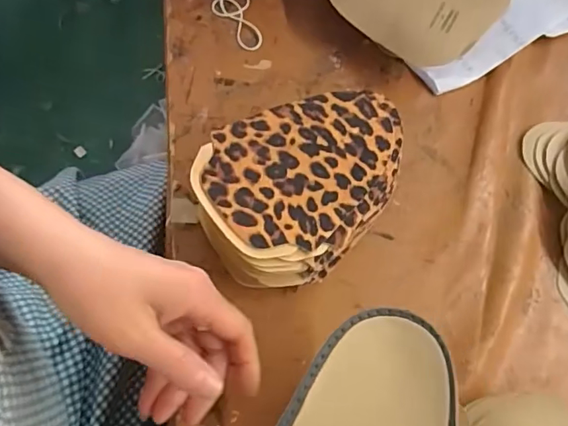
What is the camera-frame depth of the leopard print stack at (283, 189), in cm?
37.0
